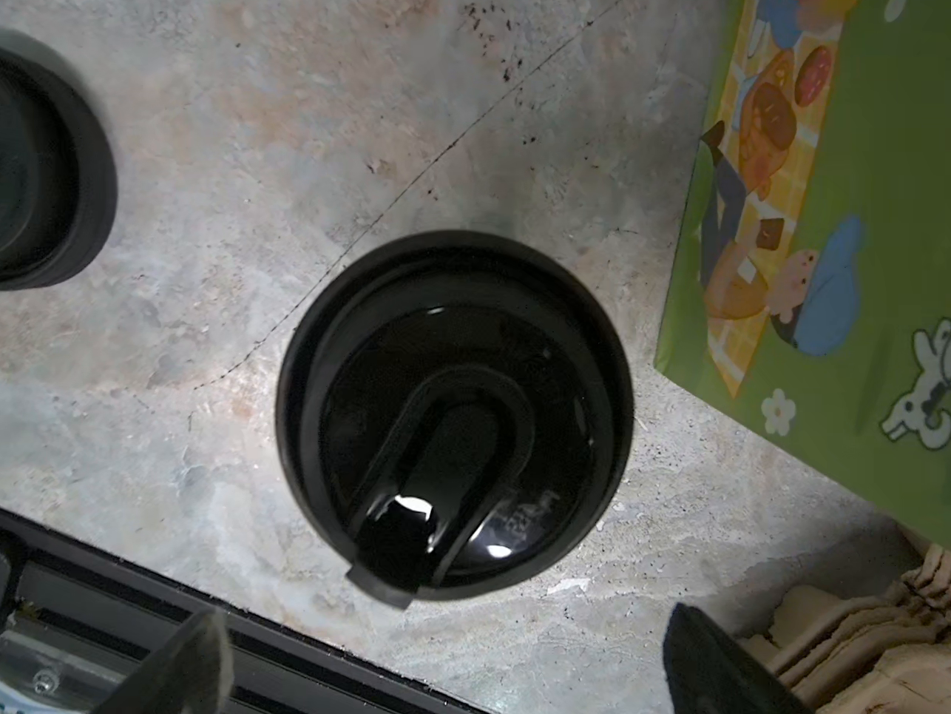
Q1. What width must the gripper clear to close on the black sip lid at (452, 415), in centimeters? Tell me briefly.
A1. About 8.4 cm.

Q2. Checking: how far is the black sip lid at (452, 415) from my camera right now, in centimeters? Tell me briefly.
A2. About 10.8 cm from the camera.

